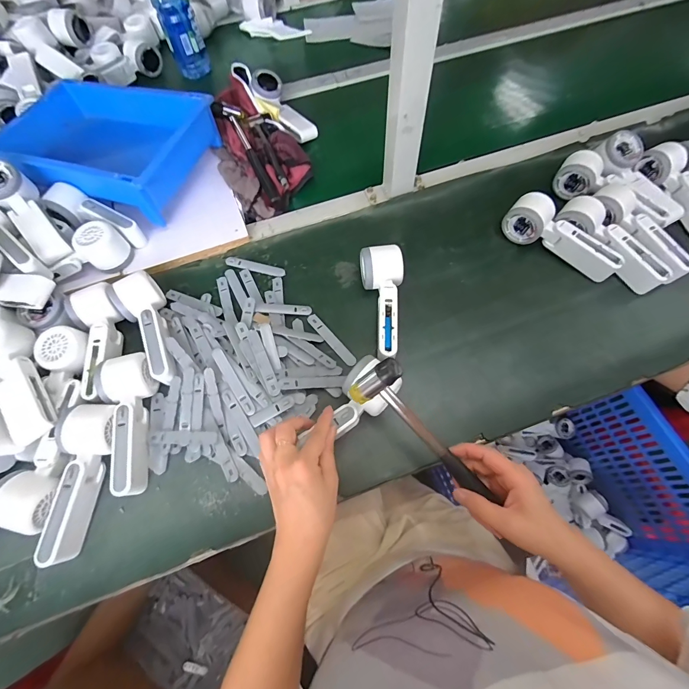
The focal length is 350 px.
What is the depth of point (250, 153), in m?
0.591
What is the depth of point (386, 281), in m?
0.446
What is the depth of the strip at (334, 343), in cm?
48.1
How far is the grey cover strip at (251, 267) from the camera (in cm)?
53.5
